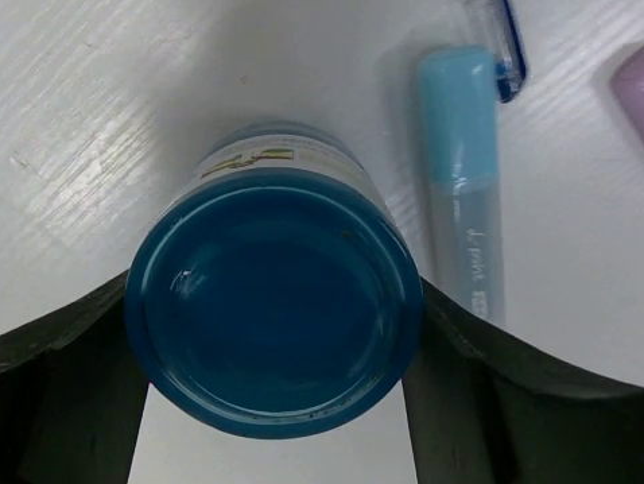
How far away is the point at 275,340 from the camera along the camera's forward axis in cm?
11.7

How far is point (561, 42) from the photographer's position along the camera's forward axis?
0.179 m

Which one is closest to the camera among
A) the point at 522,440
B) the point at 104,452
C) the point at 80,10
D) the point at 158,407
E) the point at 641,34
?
the point at 522,440

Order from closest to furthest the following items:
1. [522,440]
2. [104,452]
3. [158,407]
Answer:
1. [522,440]
2. [104,452]
3. [158,407]

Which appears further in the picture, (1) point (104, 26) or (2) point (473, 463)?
(1) point (104, 26)

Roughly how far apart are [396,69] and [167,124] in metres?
0.078

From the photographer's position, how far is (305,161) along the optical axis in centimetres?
12.5

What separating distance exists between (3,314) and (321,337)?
0.450ft

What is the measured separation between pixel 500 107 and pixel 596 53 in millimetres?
37

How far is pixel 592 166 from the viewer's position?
0.198 metres

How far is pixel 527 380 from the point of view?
2.87 inches

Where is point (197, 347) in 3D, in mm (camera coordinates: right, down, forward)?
(-28, 23, 117)

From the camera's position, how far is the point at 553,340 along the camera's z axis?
22.6 cm

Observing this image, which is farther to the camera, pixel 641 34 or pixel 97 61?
pixel 641 34

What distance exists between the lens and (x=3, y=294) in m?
0.186

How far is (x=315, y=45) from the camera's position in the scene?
0.169 meters

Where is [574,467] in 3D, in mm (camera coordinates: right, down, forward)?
(26, 24, 57)

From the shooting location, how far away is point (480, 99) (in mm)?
166

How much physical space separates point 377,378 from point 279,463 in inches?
5.20

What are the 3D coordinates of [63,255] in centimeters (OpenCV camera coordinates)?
(-9.2, 0.5, 18.4)

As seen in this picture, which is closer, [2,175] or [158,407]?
[2,175]

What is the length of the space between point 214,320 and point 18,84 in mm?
109

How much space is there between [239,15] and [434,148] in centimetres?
7.6
